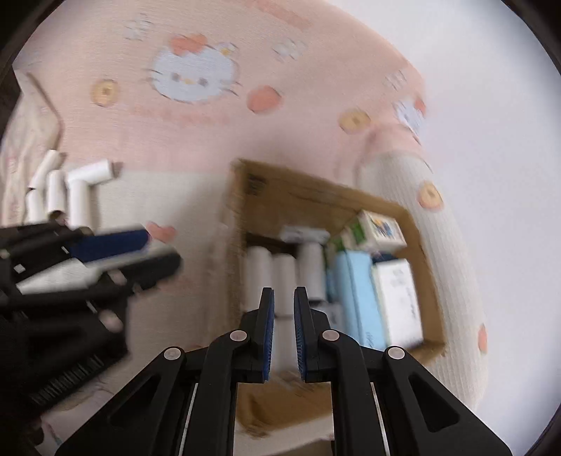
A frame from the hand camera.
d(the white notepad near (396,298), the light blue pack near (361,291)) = 54 millimeters.
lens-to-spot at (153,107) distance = 349 millimeters.
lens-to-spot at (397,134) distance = 386 millimeters.
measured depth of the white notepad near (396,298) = 257 millimeters.
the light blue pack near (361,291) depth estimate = 267 millimeters.
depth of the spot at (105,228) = 284 millimeters.
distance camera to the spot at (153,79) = 290 millimeters.
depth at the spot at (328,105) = 373 millimeters.
